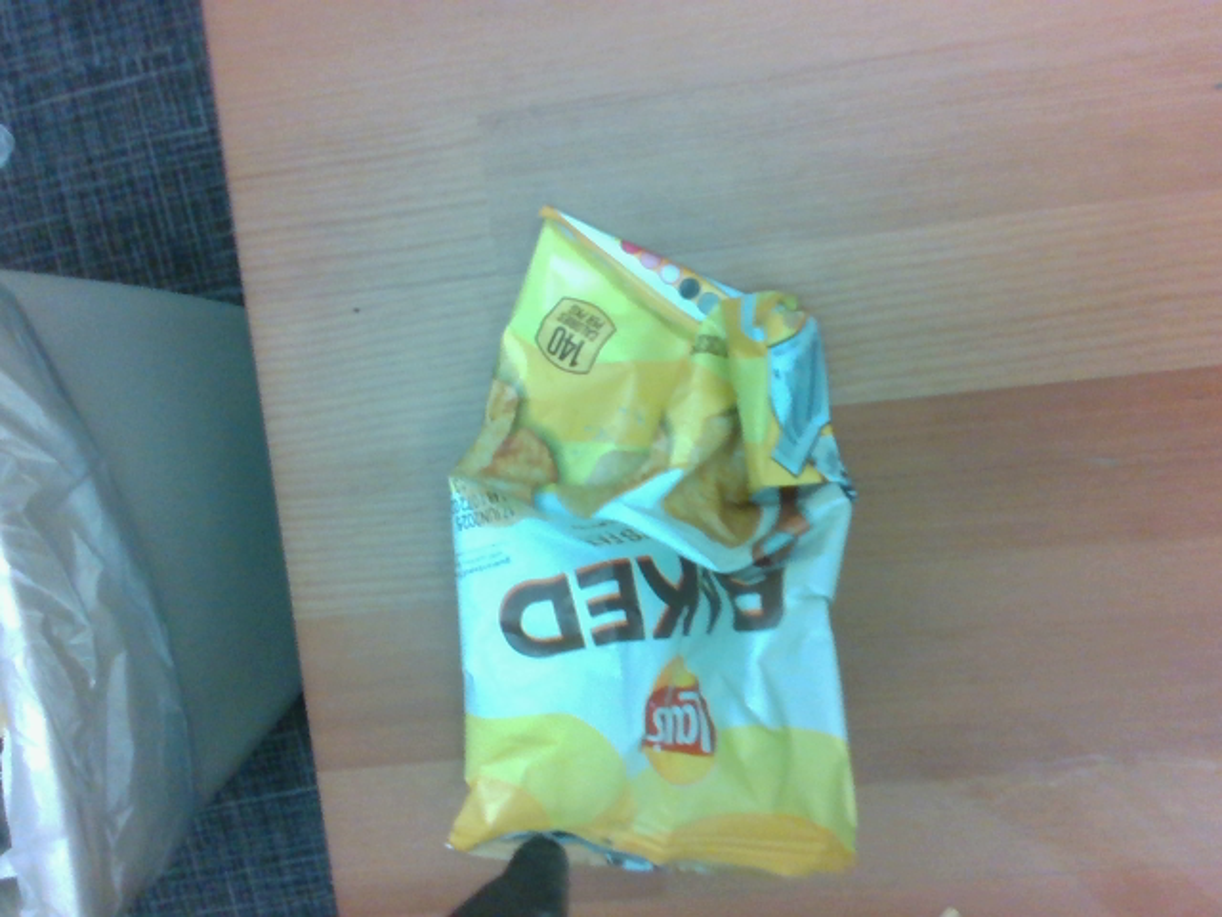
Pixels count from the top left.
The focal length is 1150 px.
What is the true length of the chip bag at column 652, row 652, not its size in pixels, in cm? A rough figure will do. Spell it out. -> fourteen centimetres
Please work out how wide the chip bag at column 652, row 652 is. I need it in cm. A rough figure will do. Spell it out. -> nine centimetres
